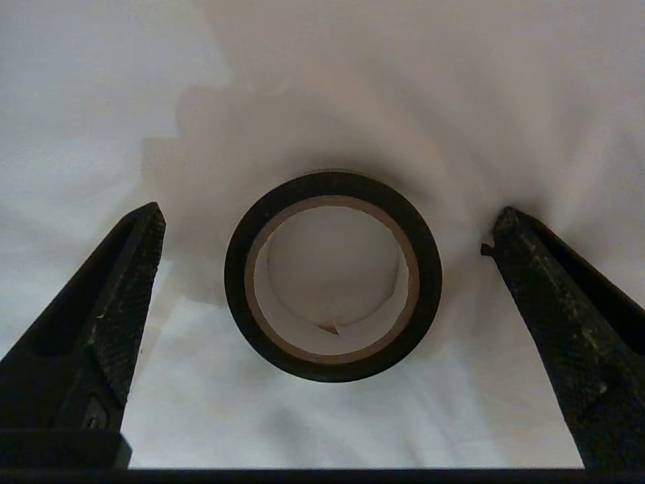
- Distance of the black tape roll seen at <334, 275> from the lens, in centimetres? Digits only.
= 12.1
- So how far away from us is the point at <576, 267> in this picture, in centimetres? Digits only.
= 9.3
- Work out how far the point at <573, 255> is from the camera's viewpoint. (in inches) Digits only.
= 3.7
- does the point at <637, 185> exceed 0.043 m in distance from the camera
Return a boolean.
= true
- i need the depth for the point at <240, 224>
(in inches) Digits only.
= 4.1
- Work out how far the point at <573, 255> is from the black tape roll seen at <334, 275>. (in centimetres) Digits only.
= 5.7
